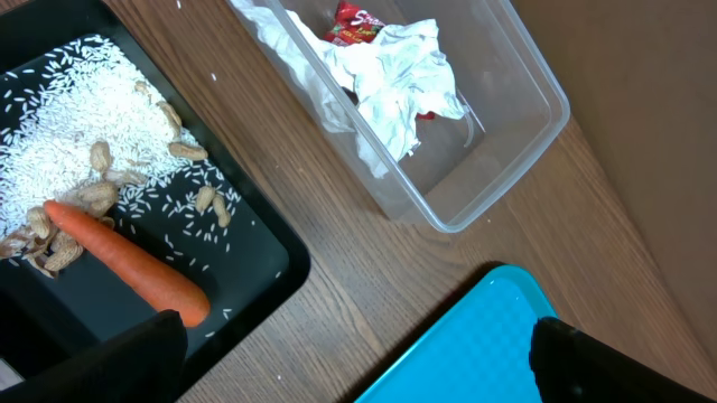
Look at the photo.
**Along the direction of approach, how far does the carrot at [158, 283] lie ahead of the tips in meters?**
0.139m.

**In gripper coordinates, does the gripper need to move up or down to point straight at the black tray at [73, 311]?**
Down.

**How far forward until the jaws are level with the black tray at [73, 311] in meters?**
0.132m.

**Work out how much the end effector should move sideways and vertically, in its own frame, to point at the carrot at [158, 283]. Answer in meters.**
Left: 0.146m / down: 0.096m.

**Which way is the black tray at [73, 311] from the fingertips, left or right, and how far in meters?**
Left: 0.211m.

